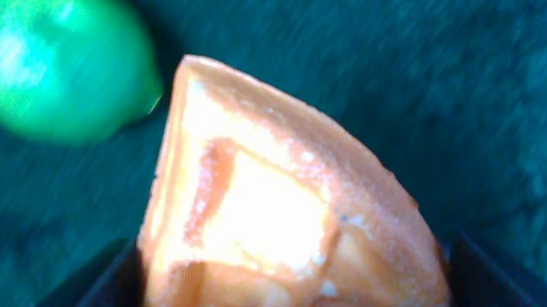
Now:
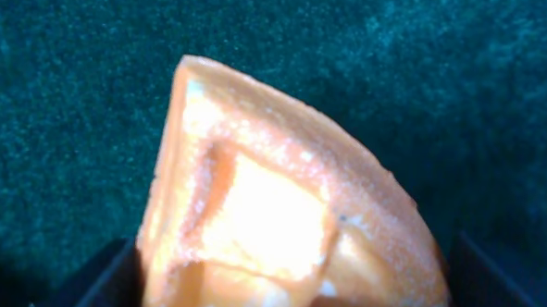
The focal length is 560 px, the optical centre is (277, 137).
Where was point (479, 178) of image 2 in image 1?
out of view
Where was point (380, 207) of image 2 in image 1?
moved
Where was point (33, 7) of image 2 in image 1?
out of view
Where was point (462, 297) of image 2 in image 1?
on the gripper
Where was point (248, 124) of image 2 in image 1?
moved
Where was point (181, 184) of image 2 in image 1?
moved
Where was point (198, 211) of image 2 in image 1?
moved
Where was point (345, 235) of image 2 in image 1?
moved
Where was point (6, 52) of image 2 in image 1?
out of view
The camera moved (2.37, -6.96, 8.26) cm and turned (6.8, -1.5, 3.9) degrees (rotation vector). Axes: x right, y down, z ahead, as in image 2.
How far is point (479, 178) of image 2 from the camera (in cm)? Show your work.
Same point in image 1: out of view, so can't triangulate
Depth by eye: about 21.9 cm
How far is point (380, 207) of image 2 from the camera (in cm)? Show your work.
Same point in image 1: it moved, so can't triangulate
Depth by eye: about 9.4 cm
